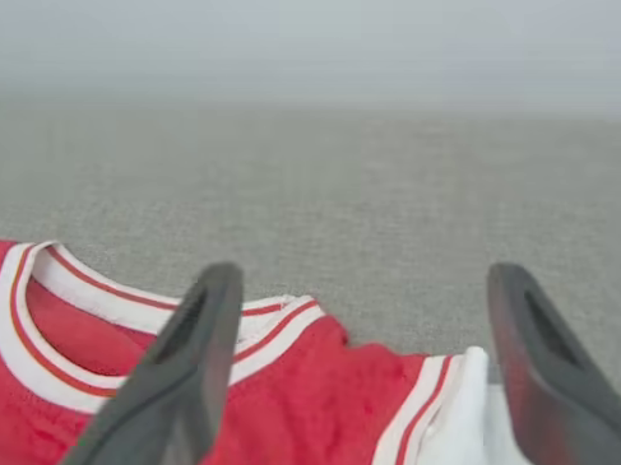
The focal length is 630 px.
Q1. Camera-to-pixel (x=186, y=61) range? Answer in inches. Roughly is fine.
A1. 24 inches

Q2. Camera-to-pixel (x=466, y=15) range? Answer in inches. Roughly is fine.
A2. 20 inches

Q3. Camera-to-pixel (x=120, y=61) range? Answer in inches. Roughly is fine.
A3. 24 inches

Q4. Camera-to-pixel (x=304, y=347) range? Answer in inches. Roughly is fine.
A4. 10 inches

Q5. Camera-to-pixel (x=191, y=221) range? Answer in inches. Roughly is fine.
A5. 13 inches

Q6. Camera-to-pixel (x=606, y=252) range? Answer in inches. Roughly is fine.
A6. 12 inches

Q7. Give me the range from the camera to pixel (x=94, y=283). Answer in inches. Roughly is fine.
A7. 12 inches

